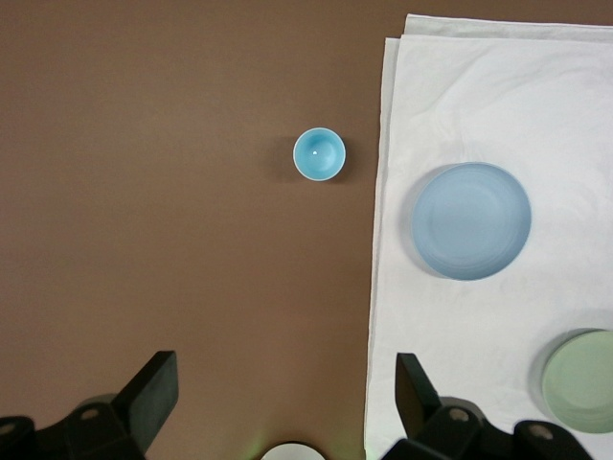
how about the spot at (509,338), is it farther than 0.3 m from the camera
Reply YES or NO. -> YES
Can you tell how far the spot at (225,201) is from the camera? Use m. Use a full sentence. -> The distance from the camera to the spot at (225,201) comes out to 0.63 m.
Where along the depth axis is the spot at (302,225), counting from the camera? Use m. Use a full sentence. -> The image puts the spot at (302,225) at a depth of 0.63 m.
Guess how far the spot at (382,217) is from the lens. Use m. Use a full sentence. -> The depth at the spot at (382,217) is 0.63 m.
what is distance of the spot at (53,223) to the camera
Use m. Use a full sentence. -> Seen from the camera, the spot at (53,223) lies at a depth of 0.64 m.
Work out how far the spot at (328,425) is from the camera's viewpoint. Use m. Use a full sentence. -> Seen from the camera, the spot at (328,425) lies at a depth of 0.68 m.
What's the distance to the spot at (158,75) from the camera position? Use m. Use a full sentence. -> In camera coordinates, the spot at (158,75) has a depth of 0.61 m.
